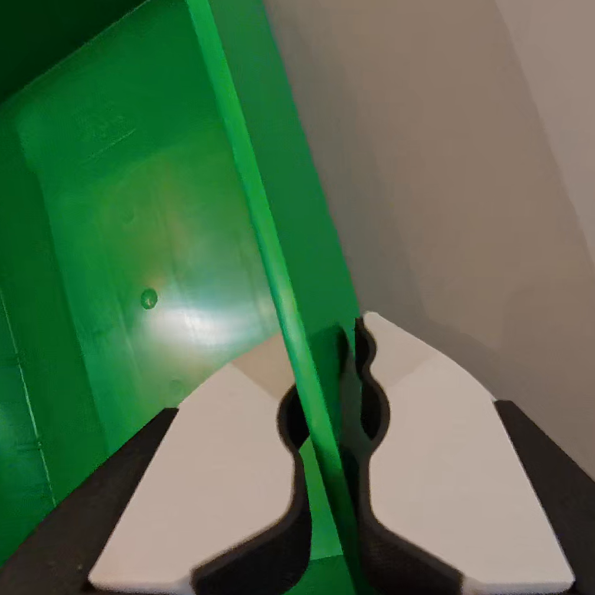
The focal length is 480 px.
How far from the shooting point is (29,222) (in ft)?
0.869

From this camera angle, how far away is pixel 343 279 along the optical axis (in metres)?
0.163

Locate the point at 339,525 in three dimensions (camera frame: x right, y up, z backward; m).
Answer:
(0.009, -0.047, -0.091)

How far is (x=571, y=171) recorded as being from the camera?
16.7cm

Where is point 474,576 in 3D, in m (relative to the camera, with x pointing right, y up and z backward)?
(0.024, -0.038, -0.058)

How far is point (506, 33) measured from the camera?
18.2 cm

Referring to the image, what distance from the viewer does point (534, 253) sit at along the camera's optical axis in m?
0.169

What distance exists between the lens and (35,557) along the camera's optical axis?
6.5cm

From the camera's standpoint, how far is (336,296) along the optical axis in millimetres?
140

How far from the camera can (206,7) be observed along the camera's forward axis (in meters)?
0.113

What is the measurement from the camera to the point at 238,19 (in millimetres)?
141

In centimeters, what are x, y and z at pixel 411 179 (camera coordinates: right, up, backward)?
(4.6, 4.4, -19.0)
